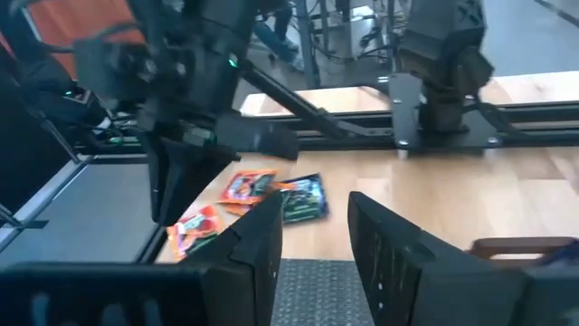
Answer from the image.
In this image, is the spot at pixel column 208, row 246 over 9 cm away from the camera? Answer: Nope.
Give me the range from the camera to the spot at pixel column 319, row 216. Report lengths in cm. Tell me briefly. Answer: The camera sees the spot at pixel column 319, row 216 at a depth of 35.9 cm.
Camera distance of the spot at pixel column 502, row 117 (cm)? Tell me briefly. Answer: The distance between the lens and the spot at pixel column 502, row 117 is 38.9 cm.
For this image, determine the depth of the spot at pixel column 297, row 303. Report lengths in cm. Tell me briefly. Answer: The distance from the camera to the spot at pixel column 297, row 303 is 28.5 cm.
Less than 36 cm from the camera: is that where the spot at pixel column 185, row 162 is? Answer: Yep.
